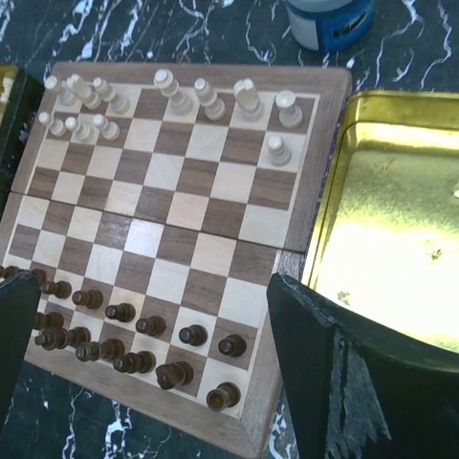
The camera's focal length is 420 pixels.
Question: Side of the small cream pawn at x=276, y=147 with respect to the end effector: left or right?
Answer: My answer: right.

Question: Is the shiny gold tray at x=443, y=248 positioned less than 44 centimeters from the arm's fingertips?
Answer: yes

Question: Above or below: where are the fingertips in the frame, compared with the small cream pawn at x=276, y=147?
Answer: In the frame, the fingertips are below the small cream pawn at x=276, y=147.

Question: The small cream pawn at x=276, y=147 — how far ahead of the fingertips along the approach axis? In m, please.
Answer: 0.146 meters or so.

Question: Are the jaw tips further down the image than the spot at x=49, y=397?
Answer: No.

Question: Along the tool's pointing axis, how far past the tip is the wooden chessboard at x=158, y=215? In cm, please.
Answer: I'd say 14.7 centimeters.

